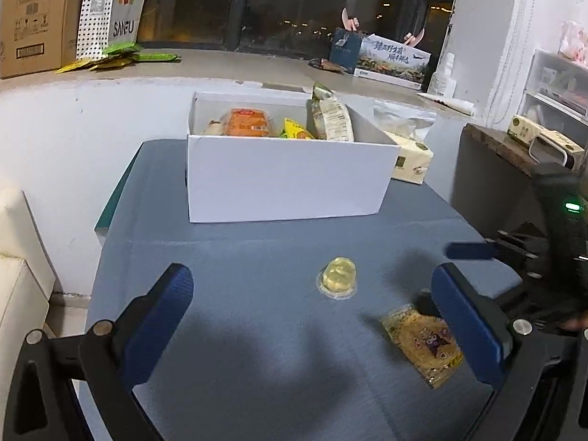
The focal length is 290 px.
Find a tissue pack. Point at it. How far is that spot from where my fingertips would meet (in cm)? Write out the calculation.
Where the fingertips would meet: at (314, 256), depth: about 13.1 cm
Tissue pack: at (409, 162), depth: about 55.6 cm
Ahead = object depth - fingertip depth = 55.6 - 13.1 = 42.5 cm
Right of the fingertips: about 19.0 cm
Down from the fingertips: about -7.3 cm
Distance = sqrt(ahead^2 + right^2 + down^2) = sqrt(42.5^2 + 19.0^2 + (-7.3)^2) = 47.1 cm
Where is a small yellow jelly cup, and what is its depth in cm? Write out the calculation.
Location: (339, 275)
Edge pixels: (317, 278), (356, 278)
Size in the image = 356 - 317 = 39 px
Physical size: about 4.3 cm
Distance from the camera = focal length * physical size / size in the image = 290 * 4.3 / 39 = 32.0 cm
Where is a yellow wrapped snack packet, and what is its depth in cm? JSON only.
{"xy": [423, 343], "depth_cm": 23.5}
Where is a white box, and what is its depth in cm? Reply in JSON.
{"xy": [287, 174], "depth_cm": 35.4}
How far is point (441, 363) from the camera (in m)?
0.22
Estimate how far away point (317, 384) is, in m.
0.20
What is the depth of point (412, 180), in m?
0.57
